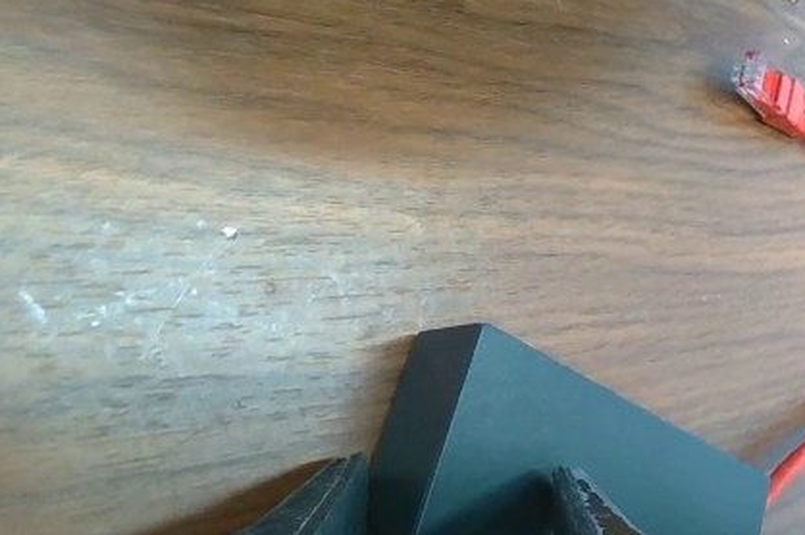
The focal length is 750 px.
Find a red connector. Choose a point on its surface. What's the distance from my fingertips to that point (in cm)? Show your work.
Where the fingertips would meet: at (460, 482), depth ≈ 14.8 cm
Red connector: at (769, 91), depth ≈ 23.2 cm
Forward = object depth - fingertip depth = 23.2 - 14.8 = 8.4 cm
Right of the fingertips ≈ 9.1 cm
Down from the fingertips ≈ -10.7 cm
Straight-line distance = sqrt(forward^2 + right^2 + down^2) = sqrt(8.4^2 + 9.1^2 + (-10.7)^2) = 16.4 cm
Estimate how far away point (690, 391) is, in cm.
21.7
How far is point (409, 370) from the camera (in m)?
0.159
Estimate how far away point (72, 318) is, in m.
0.124
